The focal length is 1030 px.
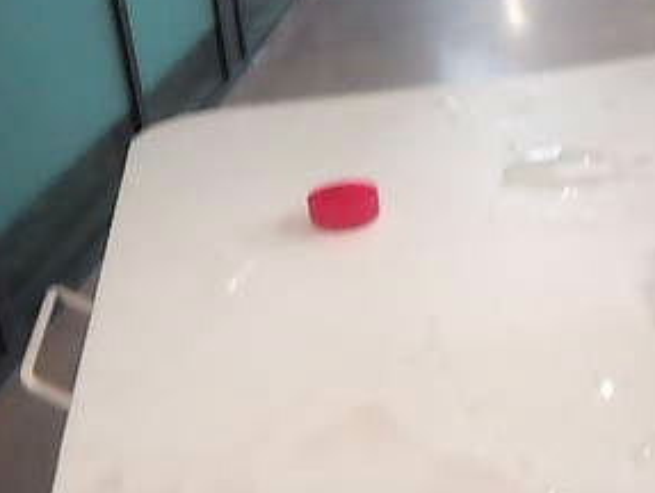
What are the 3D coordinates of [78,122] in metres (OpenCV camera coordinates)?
(-0.578, -0.290, 2.373)

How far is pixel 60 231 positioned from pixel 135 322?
1.922 metres

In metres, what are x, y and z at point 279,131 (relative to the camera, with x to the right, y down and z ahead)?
(-0.028, -0.067, 0.600)

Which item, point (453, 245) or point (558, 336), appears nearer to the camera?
point (558, 336)

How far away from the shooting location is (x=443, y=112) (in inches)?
23.47

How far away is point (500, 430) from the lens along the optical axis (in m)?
0.313

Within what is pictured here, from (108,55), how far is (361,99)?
2.046 m

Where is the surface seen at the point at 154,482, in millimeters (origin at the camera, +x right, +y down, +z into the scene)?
(-52, 70, 306)

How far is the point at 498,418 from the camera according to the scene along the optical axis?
31.8cm

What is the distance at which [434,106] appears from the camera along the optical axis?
24.08 inches

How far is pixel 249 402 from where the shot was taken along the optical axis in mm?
340

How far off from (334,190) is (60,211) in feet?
6.174

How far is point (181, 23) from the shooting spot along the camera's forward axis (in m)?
3.117

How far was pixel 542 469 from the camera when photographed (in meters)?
0.294

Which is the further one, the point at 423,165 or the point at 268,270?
the point at 423,165

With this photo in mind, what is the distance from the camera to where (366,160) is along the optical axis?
0.538 m

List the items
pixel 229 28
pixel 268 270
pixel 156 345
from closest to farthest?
pixel 156 345, pixel 268 270, pixel 229 28

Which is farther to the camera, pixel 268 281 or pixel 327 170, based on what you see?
pixel 327 170

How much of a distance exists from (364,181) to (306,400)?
162 millimetres

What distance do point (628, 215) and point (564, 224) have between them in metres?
0.026

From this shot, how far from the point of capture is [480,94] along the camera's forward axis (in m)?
0.620

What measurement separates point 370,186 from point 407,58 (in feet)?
10.400

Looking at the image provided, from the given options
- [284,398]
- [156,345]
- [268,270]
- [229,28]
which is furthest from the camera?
[229,28]
